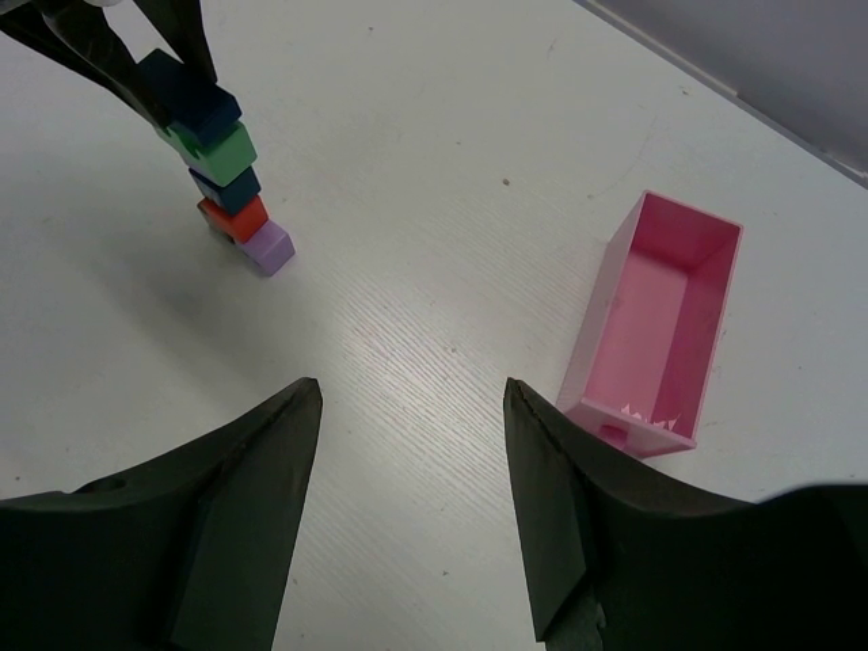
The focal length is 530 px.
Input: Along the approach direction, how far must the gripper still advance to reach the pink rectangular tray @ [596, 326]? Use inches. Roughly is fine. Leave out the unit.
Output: 6
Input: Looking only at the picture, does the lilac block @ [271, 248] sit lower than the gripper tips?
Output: no
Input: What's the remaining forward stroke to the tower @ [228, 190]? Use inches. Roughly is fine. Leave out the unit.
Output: 8
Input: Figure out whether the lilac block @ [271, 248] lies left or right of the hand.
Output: left
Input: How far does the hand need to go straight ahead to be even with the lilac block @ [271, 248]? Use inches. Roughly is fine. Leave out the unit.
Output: 8
